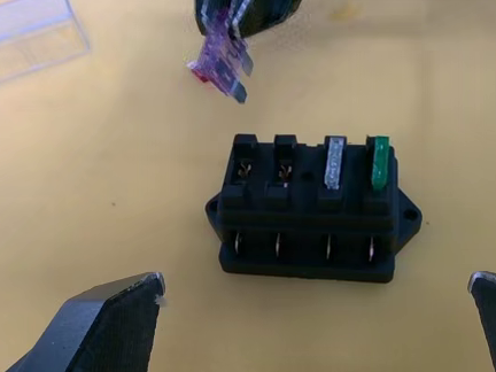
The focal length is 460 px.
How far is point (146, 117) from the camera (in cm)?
21.2
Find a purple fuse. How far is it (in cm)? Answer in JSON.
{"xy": [224, 56], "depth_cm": 14.8}
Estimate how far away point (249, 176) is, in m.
0.151
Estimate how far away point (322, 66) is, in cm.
22.0
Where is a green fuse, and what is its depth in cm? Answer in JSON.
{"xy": [380, 169], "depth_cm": 13.8}
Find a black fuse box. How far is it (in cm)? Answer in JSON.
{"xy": [299, 211], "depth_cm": 14.3}
